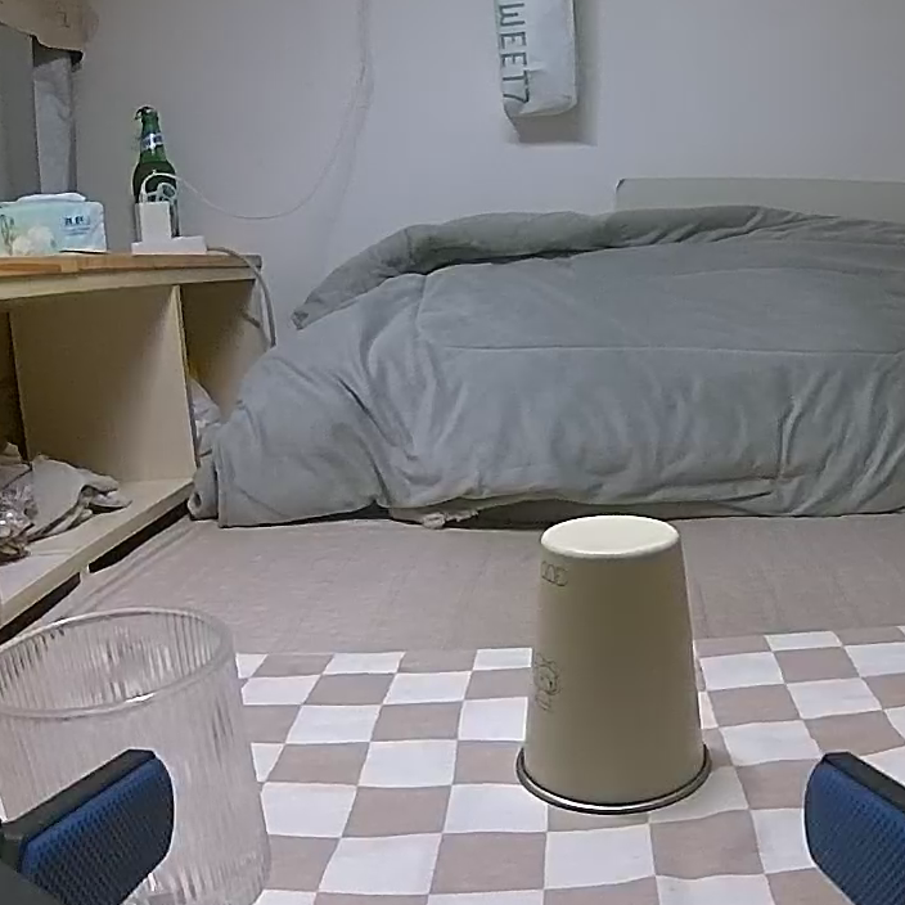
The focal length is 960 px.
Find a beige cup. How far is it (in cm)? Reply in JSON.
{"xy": [616, 737], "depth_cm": 37.5}
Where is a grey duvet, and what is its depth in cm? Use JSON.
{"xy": [701, 360], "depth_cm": 109.7}
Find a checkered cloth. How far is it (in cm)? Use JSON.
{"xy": [430, 888], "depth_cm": 33.0}
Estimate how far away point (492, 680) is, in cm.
49.8
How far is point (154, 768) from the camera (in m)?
0.132
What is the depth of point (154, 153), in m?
1.361
